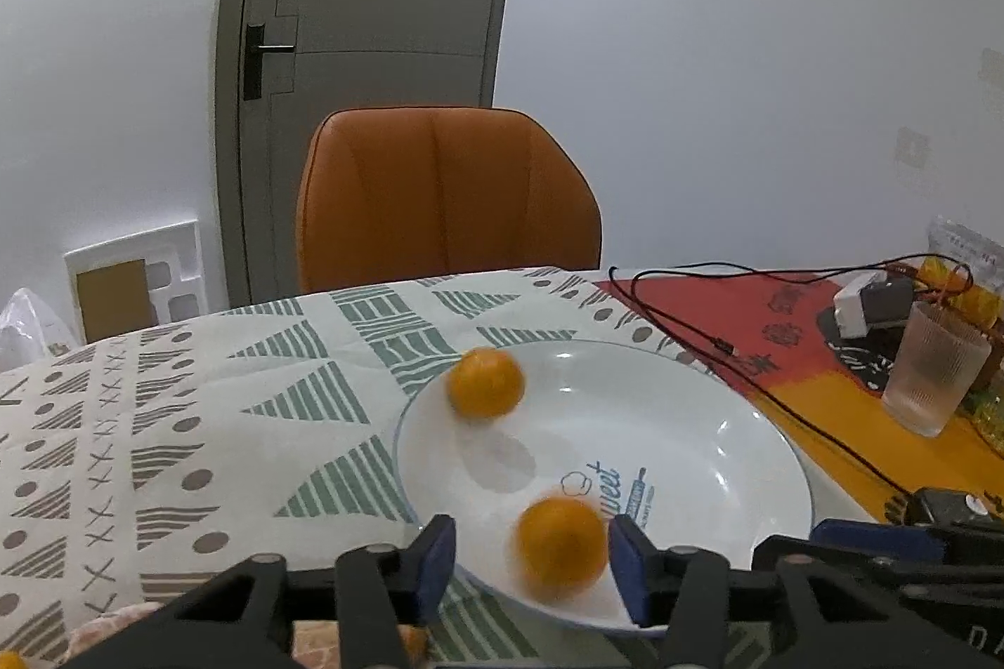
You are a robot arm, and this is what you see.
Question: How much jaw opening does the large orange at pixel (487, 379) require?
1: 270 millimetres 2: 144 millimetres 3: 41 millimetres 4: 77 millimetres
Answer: 3

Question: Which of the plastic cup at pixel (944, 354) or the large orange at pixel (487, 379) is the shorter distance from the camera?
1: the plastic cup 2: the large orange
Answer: 2

